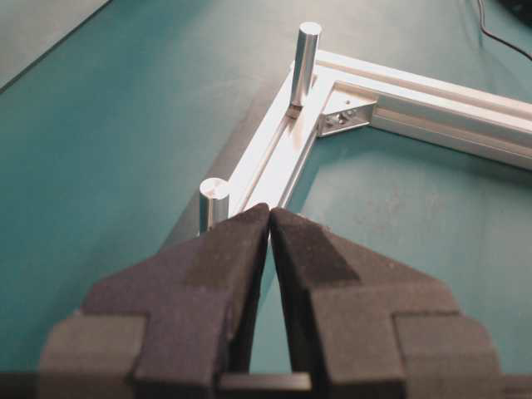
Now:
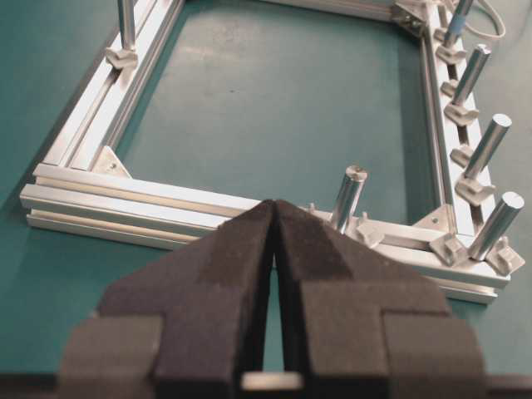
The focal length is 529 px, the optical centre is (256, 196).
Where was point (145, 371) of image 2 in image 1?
on the gripper
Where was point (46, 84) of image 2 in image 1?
[74, 299]
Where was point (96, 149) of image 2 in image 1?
out of view
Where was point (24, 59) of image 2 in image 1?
[53, 238]
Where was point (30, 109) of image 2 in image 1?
[34, 358]
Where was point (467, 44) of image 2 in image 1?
out of view
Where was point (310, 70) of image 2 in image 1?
[527, 305]
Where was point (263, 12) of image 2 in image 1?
[441, 167]
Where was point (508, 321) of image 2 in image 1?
out of view
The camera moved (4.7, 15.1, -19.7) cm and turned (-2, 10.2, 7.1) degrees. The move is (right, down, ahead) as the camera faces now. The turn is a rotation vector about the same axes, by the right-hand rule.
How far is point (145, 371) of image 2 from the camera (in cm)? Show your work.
Same point in image 1: it moves with the camera, so can't triangulate
Depth by eye ≈ 6.7 cm
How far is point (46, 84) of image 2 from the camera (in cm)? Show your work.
Same point in image 1: (74, 299)
Lens distortion: small
Corrected for the turn = (74, 299) rotated by (2, -10.2, -7.1) degrees = (-23, 317)
Shift in y = 317 − 84 = 233 px
Pixels from centre = 317 − 196 = 121 px
Depth = (focal length × move down − pixels from centre × move ahead) ÷ shift = (529 × 15.1 − 121 × (-19.7)) ÷ 233 = (7987.9 − (-2383.7)) ÷ 233 = 10371.6 ÷ 233 = 44.5 cm
